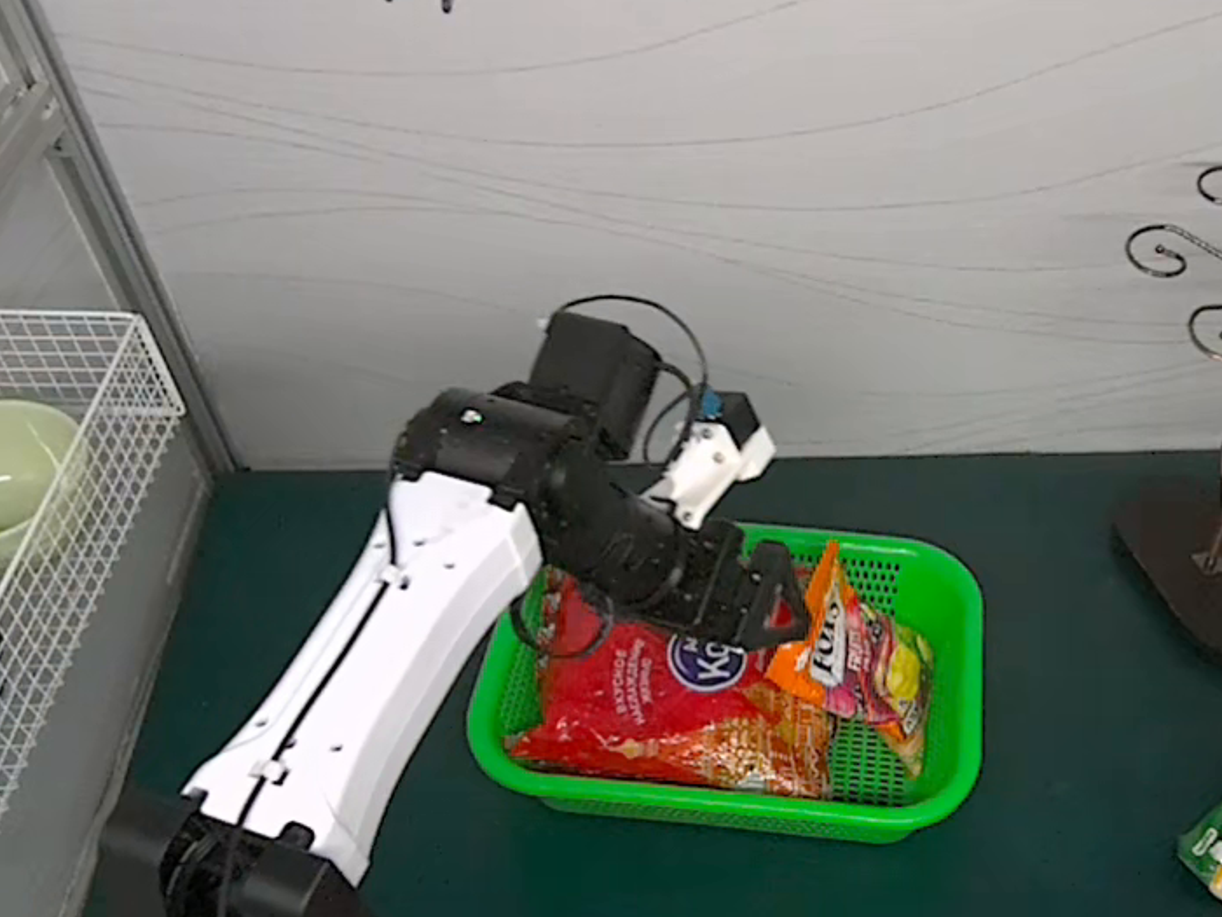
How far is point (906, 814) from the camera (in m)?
0.890
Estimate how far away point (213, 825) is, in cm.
48.6
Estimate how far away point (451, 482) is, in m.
0.575
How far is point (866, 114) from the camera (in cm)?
100.0
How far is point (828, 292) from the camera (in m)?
1.139
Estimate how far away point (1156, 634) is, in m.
1.132
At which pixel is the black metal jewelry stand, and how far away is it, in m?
(1196, 547), 1.133 m
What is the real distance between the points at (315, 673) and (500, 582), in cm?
9.1
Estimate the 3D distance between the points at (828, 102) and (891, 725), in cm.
48.6
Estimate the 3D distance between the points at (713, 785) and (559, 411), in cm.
37.7
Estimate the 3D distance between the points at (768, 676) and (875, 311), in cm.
38.1
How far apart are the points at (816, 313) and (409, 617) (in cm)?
68.0
